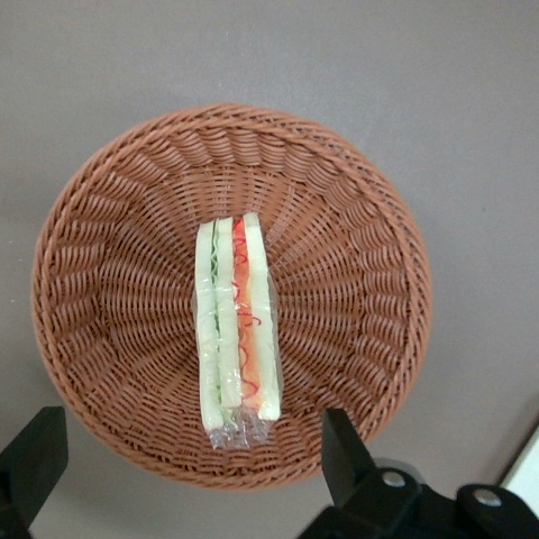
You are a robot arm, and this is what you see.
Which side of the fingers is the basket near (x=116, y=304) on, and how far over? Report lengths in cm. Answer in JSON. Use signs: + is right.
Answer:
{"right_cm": -8.2}
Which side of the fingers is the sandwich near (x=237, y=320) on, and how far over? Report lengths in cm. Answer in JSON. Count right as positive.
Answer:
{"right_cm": 1.8}
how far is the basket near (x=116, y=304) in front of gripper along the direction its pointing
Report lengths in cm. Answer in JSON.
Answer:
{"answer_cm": 20.6}
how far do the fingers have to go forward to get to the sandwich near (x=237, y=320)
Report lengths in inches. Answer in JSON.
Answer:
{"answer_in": 4.6}
